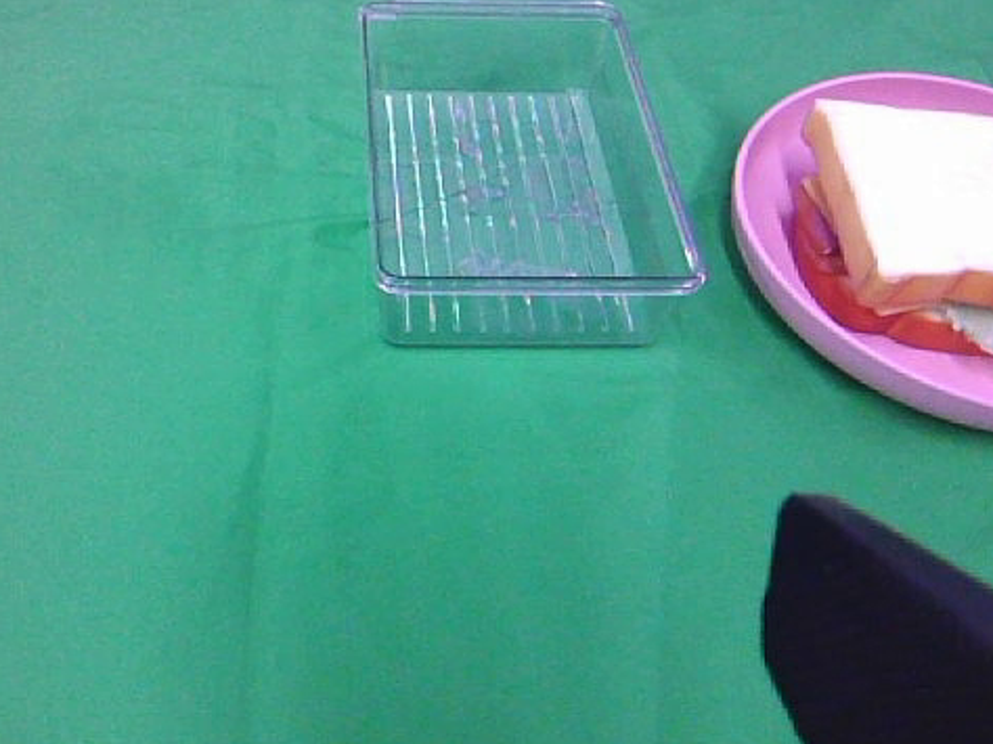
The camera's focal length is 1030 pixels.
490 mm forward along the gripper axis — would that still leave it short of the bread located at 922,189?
No
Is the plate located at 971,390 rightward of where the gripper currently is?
Yes
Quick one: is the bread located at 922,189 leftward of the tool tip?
No
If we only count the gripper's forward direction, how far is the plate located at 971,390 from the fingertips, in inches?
11.4 in in the pointing direction.
